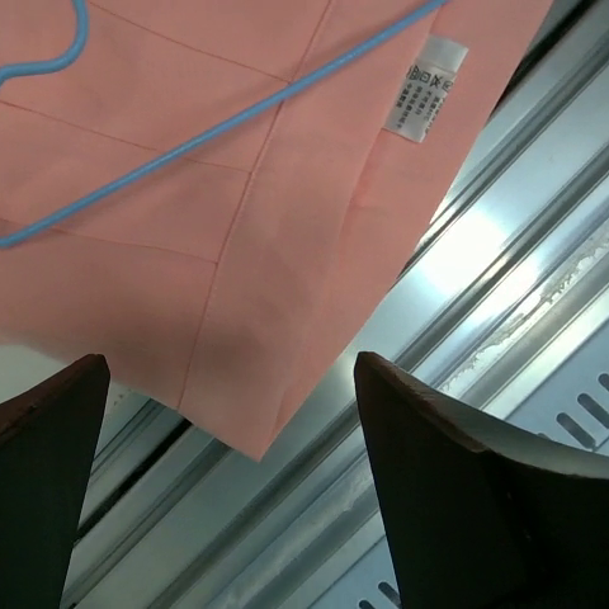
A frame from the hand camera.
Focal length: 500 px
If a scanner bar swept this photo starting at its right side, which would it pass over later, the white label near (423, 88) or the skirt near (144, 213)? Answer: The skirt
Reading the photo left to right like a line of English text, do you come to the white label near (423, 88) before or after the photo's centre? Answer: After
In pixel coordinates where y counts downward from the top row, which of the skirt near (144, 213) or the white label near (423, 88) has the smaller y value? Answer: The white label
